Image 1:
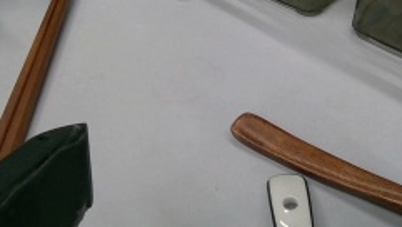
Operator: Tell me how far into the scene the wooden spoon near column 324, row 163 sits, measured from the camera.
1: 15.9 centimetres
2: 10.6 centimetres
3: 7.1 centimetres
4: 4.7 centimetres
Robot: 1
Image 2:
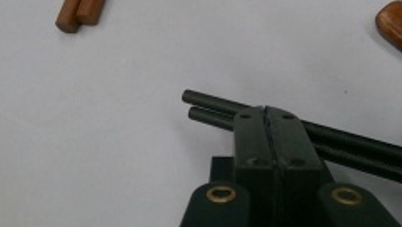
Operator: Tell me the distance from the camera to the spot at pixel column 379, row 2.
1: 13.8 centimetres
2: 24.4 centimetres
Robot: 1
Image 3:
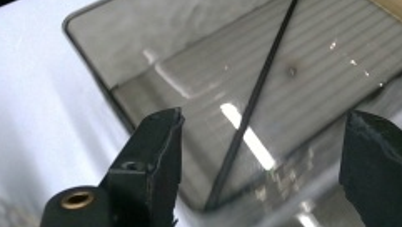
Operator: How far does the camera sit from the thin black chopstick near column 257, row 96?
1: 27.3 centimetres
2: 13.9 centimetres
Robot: 1
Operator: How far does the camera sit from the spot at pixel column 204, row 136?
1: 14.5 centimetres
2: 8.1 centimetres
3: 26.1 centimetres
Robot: 3
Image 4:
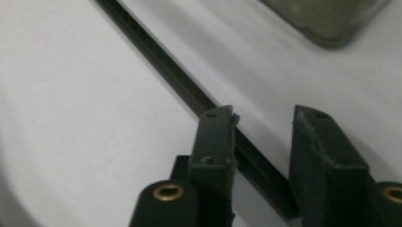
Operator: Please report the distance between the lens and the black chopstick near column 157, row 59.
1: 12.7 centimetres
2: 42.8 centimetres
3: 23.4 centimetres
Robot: 1
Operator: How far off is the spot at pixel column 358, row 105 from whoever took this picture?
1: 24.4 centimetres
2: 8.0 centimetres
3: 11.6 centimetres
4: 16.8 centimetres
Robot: 3
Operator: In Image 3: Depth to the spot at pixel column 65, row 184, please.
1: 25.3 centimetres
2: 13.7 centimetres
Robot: 1
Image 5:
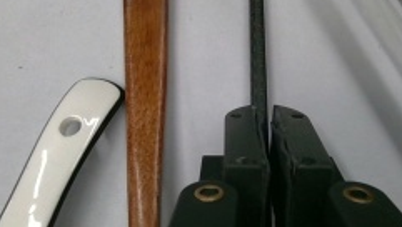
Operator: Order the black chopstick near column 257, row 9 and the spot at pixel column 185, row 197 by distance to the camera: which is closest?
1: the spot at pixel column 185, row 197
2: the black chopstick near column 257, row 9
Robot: 1
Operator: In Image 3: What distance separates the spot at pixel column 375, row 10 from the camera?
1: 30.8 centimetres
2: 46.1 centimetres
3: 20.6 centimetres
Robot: 1
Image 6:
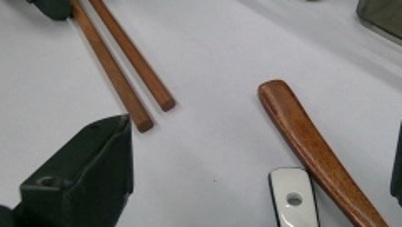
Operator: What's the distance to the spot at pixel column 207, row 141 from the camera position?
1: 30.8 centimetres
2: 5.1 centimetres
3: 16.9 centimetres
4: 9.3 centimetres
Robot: 3
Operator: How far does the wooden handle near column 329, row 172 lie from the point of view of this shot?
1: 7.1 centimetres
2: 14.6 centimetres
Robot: 2
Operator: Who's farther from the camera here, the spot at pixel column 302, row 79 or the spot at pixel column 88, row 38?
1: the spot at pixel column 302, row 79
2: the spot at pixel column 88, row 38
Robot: 2
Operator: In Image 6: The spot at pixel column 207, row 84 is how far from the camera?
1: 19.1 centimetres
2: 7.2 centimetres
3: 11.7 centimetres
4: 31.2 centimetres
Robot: 1
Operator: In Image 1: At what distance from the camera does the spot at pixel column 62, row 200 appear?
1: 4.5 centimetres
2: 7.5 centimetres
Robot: 2
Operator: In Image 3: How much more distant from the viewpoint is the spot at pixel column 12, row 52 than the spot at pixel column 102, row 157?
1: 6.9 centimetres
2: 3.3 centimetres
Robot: 1
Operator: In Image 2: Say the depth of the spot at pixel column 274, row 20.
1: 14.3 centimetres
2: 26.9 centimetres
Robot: 1
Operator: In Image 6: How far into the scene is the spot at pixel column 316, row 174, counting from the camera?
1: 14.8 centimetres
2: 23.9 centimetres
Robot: 1
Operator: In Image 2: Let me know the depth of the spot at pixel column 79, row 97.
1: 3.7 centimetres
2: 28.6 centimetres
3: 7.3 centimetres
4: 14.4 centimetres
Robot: 4
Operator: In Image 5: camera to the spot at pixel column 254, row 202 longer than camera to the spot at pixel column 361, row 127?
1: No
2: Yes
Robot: 1
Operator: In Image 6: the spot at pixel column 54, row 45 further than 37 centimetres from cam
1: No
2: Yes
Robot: 1
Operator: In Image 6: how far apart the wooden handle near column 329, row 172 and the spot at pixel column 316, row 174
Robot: 0.6 centimetres
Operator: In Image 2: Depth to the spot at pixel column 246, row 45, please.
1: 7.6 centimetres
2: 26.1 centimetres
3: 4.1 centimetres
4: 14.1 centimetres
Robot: 4
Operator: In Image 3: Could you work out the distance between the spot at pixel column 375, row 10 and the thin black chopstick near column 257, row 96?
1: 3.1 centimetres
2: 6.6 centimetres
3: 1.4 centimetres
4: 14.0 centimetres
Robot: 4
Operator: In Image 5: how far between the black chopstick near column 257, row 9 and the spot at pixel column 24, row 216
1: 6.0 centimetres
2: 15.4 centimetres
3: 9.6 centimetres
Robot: 3
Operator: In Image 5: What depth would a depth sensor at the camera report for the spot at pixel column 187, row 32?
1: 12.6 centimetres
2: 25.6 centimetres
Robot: 1
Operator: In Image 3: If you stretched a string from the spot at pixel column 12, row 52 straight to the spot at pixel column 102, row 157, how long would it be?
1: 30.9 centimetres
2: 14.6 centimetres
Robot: 2
